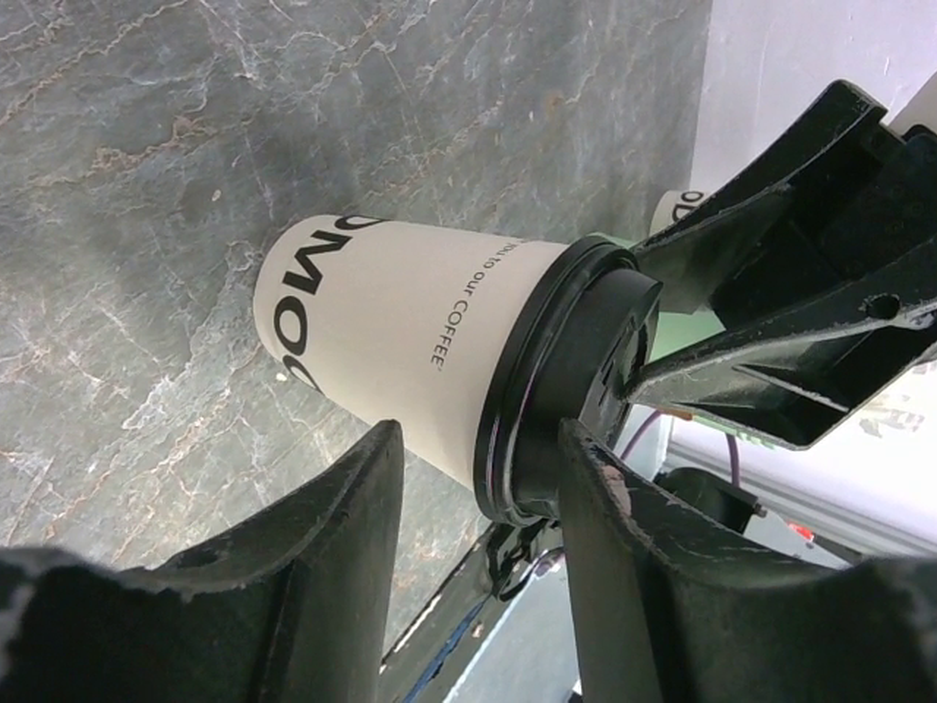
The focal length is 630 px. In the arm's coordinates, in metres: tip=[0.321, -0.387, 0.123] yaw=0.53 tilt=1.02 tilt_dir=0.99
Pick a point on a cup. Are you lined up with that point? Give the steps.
Cup: pixel (398, 337)
Spot straight below the gripper: (197, 320)
Error right in the picture ≈ 0.023 m
Error up in the picture ≈ 0.002 m
Picture right, in the arm's axes = (cos(yaw), sin(yaw)) = (cos(0.53), sin(0.53)) = (0.863, 0.506)
Picture up, in the arm's axes = (-sin(yaw), cos(yaw)) = (-0.506, 0.863)
Move = error right × picture right + error up × picture up = 0.023 × (0.863, 0.506) + 0.002 × (-0.506, 0.863) = (0.019, 0.013) m
New position = tip + move = (0.321, -0.387) + (0.019, 0.013) = (0.340, -0.374) m
Length of the move = √(0.019² + 0.013²) = 0.023 m
Lined up (within 0.02 m)? 0.023 ≥ 0.02, so no
